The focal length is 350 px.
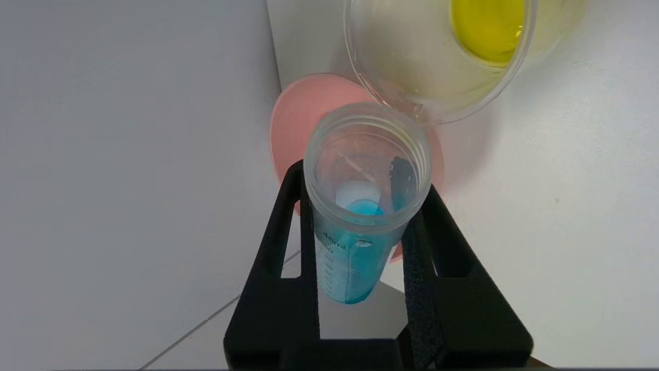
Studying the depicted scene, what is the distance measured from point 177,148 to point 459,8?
0.243 meters

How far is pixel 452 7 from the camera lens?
22.4 centimetres

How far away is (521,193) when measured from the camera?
0.252m

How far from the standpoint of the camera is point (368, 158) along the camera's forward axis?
0.115 metres

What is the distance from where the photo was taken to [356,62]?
0.549 ft

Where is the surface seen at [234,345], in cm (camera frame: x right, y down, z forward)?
(-1.8, 3.0, 6.5)

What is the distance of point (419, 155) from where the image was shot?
10.1 cm

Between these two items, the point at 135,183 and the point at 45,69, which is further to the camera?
the point at 135,183

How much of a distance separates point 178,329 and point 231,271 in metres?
0.075

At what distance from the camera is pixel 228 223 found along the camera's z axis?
0.364m

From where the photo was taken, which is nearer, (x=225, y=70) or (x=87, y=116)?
(x=87, y=116)

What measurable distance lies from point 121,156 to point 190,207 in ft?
0.256

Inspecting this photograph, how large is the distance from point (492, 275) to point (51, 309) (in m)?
0.353

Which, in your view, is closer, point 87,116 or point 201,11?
point 87,116

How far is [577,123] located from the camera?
21.0cm

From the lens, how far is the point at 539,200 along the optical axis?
24.5 centimetres

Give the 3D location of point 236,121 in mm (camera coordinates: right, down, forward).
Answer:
(-91, -63, 340)
